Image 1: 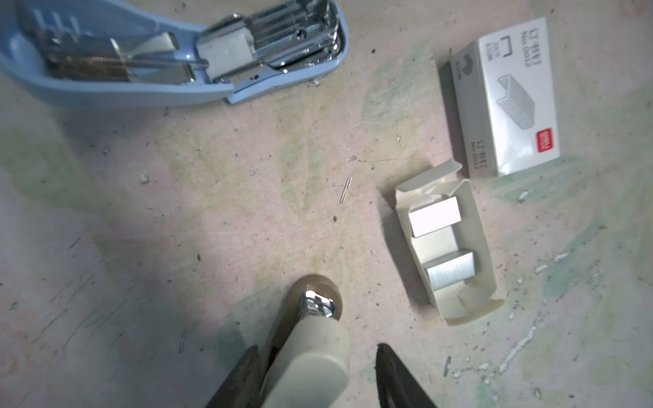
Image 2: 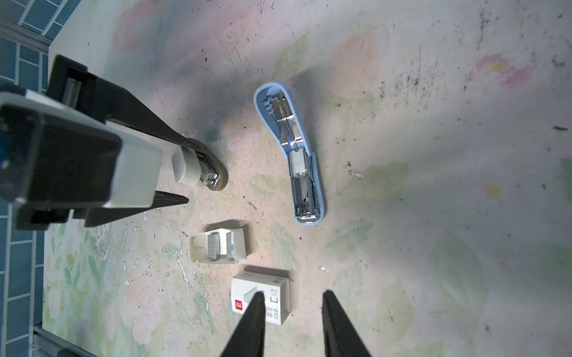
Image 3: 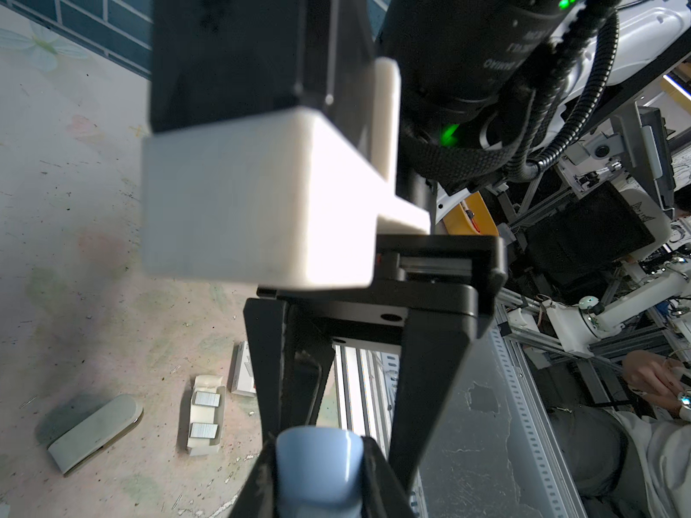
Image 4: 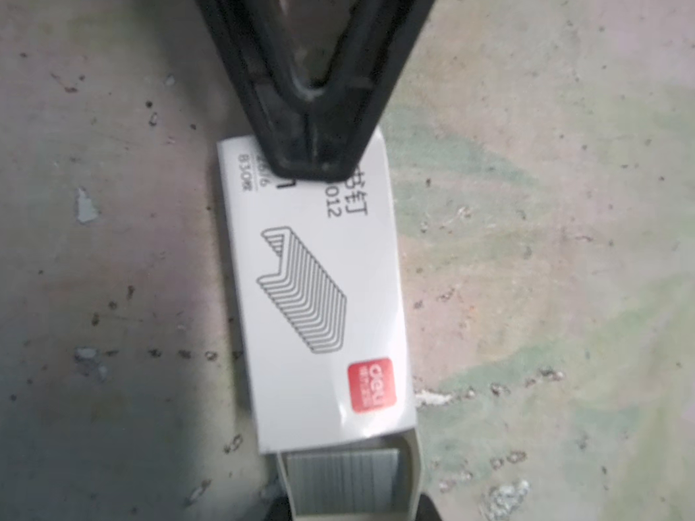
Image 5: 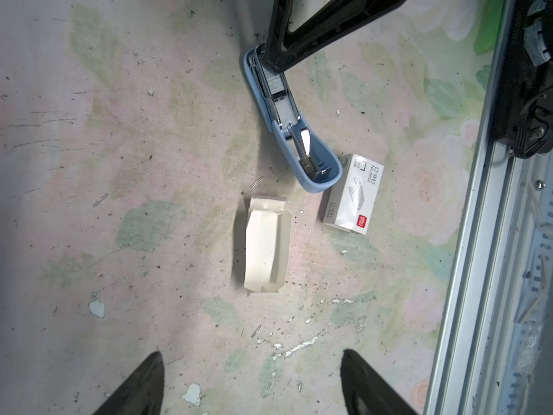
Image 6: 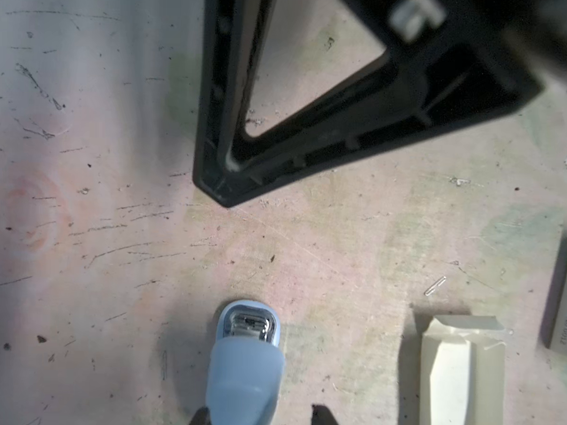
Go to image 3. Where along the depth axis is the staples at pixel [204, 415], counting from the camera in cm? 28.4
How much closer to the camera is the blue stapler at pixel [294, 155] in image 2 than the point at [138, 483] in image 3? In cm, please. 5.9
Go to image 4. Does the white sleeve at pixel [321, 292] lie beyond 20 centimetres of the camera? No.
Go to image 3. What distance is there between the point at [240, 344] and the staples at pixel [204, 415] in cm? 8.2
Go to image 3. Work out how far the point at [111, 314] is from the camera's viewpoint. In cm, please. 27.8
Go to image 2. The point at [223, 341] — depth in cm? 21.8
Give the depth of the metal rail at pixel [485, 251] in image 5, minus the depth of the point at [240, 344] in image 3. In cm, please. -8.5
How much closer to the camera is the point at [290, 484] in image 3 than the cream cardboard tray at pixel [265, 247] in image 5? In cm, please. 11.6
